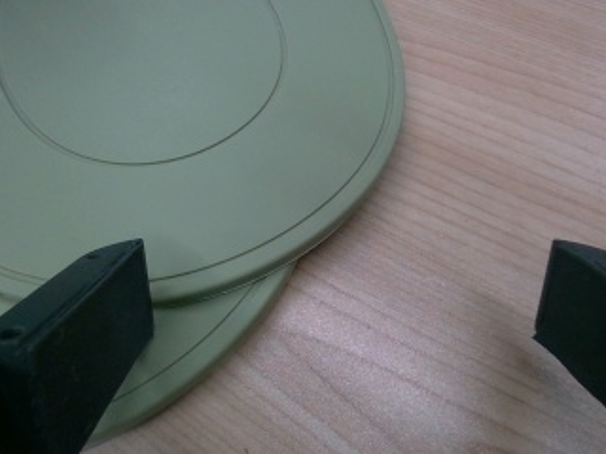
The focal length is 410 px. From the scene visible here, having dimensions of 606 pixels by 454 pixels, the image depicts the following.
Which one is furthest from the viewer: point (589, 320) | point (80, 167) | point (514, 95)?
point (514, 95)

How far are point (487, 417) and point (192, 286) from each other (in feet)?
0.246

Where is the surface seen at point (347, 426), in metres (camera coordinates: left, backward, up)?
(-0.010, -0.096, -0.047)

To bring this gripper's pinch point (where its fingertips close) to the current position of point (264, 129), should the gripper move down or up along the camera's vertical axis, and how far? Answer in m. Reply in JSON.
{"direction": "up", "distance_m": 0.033}

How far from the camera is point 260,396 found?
0.326 ft

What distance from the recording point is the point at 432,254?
116 mm

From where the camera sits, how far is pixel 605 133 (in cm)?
13.5

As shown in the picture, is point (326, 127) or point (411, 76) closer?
point (326, 127)

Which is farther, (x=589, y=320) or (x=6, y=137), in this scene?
(x=6, y=137)

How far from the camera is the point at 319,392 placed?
0.099 m

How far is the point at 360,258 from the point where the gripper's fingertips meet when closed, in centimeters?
0.7

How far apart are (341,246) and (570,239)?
0.066 metres

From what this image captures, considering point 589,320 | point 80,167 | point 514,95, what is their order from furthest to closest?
1. point 514,95
2. point 80,167
3. point 589,320

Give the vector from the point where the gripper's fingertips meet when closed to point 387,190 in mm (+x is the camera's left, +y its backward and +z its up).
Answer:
(-16, -15, 20)

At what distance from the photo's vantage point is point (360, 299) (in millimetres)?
110

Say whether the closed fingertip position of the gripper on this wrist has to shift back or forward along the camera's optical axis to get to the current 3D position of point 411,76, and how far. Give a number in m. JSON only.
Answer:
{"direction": "forward", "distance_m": 0.037}

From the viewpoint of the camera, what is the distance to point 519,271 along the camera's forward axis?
0.113 metres

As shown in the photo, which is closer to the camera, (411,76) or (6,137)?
(6,137)

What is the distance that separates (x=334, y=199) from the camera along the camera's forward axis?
0.313ft

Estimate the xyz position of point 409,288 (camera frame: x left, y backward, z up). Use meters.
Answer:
(-0.029, -0.112, -0.017)

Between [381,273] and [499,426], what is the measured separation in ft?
0.150

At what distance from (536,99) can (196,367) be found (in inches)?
5.51

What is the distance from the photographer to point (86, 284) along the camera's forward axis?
6.4 centimetres

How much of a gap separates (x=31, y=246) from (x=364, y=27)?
0.109 meters

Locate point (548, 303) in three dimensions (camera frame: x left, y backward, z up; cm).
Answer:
(-5.0, -8.3, -1.6)

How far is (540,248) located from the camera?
11.6 cm
